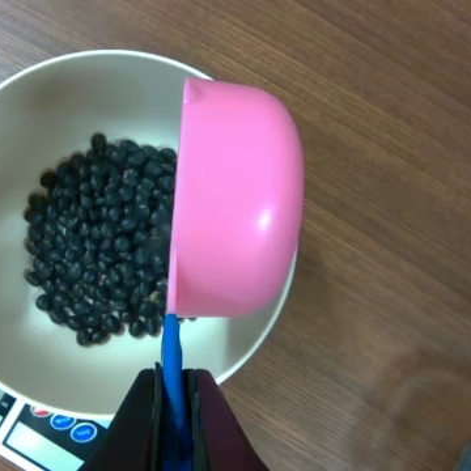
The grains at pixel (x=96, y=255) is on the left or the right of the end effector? Left.
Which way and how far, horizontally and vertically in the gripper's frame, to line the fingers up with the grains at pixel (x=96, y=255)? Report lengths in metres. 0.047 metres left and 0.041 metres down.
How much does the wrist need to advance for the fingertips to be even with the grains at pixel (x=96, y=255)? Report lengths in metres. 0.144 metres.
